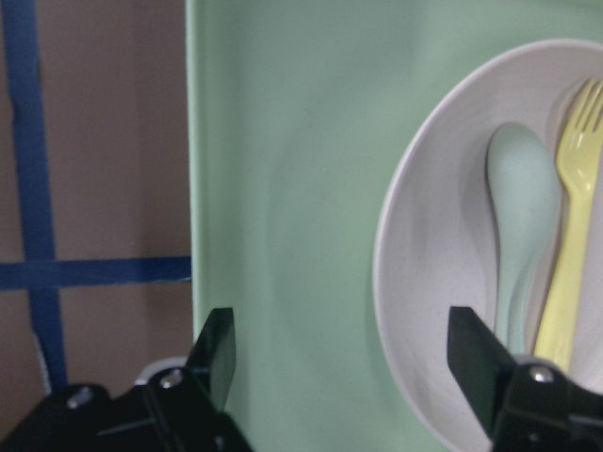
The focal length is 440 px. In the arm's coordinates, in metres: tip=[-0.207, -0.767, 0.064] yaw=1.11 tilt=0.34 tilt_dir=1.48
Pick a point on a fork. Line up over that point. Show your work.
Fork: pixel (570, 235)
Going straight down, the gripper lands at: (309, 305)
Gap right in the image ≈ 0.136 m
Gap up in the image ≈ 0.025 m
Image right, in the arm's axes = (cos(yaw), sin(yaw)) = (cos(1.11), sin(1.11)) = (0.445, 0.896)
Image up, in the arm's axes = (-sin(yaw), cos(yaw)) = (-0.896, 0.445)
Move = gap right * image right + gap up * image up = 0.136 * (0.445, 0.896) + 0.025 * (-0.896, 0.445) = (0.038, 0.133) m
Target = tip + move = (-0.207, -0.767) + (0.038, 0.133) = (-0.169, -0.634) m
Distance to move = sqrt(0.038^2 + 0.133^2) = 0.138 m
Lined up to begin with (within 0.02 m)? 0.138 >= 0.02, so no
